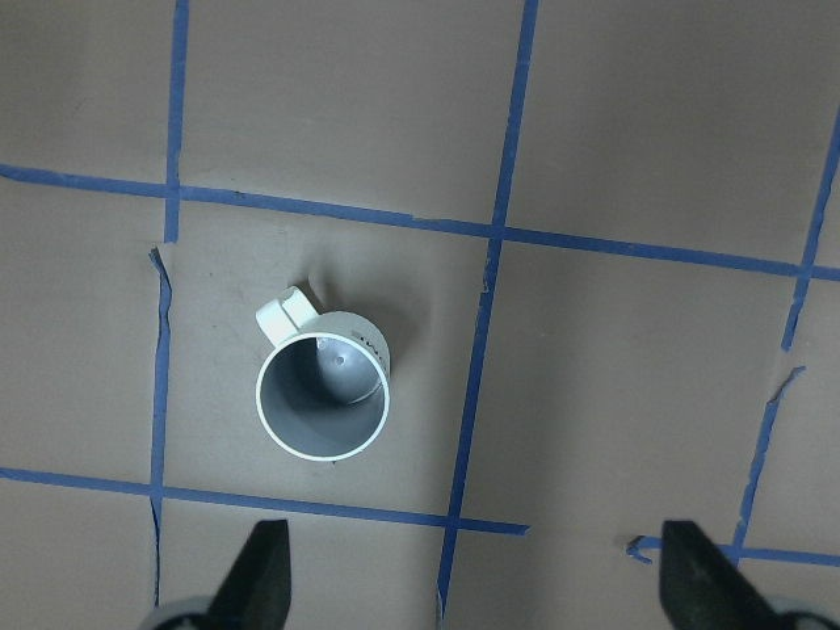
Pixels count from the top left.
L/R of the handle at (285,313) w.r.t. gripper: left
the cup at (324,400) side-to-side offset relative to the gripper (centimeters; use signs: + is right): -9.2
the cup at (324,400) forward offset from the fingertips along the gripper's axis (centimeters): 30.9
hand-cam up/down offset from the gripper axis to the handle at (285,313) (centimeters; positive means up): +3.0
fingers to the handle at (285,313) forward along the tool axis (centimeters): 27.3
